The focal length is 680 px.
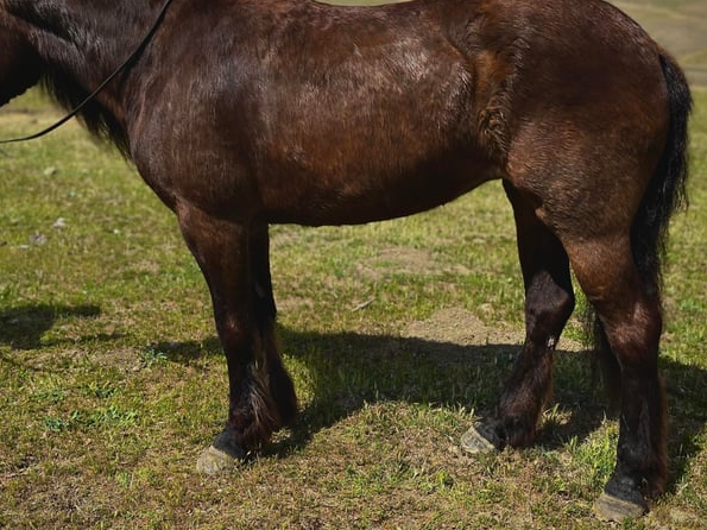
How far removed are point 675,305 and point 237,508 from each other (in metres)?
4.48

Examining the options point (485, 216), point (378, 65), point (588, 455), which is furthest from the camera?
point (485, 216)

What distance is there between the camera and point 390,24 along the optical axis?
318cm

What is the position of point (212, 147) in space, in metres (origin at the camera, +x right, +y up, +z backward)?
(-0.68, 0.56, -3.22)

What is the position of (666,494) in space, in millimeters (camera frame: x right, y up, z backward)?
(1570, -1155, -3491)

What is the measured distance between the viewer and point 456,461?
3.78 m

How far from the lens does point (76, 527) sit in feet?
10.5

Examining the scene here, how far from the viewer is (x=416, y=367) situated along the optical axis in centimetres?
485

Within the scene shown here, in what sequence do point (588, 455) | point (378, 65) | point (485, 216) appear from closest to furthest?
point (378, 65), point (588, 455), point (485, 216)

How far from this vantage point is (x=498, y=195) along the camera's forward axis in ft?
34.7

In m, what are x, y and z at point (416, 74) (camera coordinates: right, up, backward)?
(0.29, 0.87, -3.07)

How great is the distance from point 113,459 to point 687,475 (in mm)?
3090

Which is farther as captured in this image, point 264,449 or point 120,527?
point 264,449

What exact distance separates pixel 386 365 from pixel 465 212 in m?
4.90

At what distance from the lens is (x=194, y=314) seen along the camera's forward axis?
18.7 ft

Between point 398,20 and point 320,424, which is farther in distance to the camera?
point 320,424

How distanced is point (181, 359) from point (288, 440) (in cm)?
131

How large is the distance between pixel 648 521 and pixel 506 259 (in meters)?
4.18

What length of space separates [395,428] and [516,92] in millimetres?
2085

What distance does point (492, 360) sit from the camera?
16.3 feet

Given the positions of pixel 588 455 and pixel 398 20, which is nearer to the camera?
pixel 398 20

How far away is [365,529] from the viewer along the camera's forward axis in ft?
10.6

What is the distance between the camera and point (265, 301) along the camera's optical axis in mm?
3948
